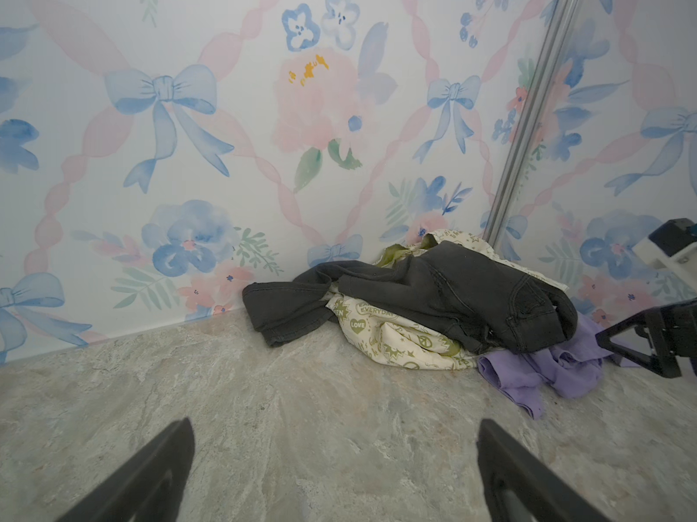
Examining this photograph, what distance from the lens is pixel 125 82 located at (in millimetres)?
390

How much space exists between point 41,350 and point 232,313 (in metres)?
0.312

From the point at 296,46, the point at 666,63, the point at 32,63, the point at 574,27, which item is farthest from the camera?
the point at 574,27

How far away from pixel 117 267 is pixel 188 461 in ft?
1.698

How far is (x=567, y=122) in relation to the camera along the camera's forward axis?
704mm

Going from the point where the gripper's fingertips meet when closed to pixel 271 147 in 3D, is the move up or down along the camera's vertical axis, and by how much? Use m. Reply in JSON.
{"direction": "up", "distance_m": 0.241}

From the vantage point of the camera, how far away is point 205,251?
1.753 ft

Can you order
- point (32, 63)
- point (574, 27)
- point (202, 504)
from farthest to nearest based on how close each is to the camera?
1. point (574, 27)
2. point (32, 63)
3. point (202, 504)

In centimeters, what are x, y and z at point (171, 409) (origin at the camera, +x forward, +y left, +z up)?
(39.6, 25.1, -19.7)

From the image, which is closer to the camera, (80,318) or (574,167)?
(80,318)

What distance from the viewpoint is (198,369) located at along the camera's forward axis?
18.02 inches

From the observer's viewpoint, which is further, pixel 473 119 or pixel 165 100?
pixel 473 119

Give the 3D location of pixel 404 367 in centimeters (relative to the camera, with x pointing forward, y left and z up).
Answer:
(49.8, -9.3, -16.9)

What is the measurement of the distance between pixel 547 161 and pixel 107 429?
99.5 cm

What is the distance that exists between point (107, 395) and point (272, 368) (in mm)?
237

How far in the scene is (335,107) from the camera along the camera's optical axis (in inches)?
21.37

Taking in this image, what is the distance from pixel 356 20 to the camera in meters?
0.502

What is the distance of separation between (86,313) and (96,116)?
12.00 inches

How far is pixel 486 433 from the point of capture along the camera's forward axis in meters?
0.089

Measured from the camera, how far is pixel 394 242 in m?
0.755

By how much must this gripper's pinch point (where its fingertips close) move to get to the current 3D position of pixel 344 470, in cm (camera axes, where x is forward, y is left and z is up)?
(26.4, 0.0, -19.0)

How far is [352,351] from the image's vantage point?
519 mm

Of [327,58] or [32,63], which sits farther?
[327,58]

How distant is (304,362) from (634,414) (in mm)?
517

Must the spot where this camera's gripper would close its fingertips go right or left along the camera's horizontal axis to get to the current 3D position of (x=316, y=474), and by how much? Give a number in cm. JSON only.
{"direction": "left", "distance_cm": 3.3}

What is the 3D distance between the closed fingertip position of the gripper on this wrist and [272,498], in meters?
0.315

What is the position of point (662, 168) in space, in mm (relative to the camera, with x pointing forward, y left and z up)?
(586, -587, 161)
